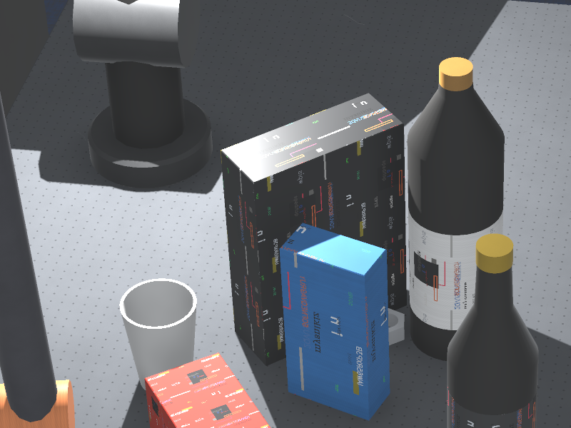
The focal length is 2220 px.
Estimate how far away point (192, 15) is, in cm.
229.8
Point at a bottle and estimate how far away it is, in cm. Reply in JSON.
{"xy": [492, 350], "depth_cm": 181.2}
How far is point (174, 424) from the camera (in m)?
1.973
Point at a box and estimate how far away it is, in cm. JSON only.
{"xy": [335, 320], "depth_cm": 200.3}
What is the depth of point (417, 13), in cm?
259.6
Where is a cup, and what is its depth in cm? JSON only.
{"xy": [159, 325], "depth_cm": 211.3}
